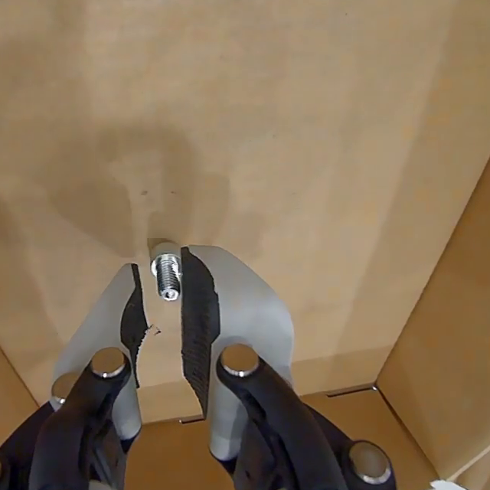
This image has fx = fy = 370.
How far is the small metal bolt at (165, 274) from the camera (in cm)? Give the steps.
Physical span ~ 2.1 cm
Edges: (165, 242), (165, 299)
Span in the image = 299 - 242 = 57 px
Depth = focal length * physical span / span in the image = 370 * 2.1 / 57 = 13.6 cm
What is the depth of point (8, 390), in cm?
16.0
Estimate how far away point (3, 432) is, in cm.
14.9
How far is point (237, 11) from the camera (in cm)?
9.2
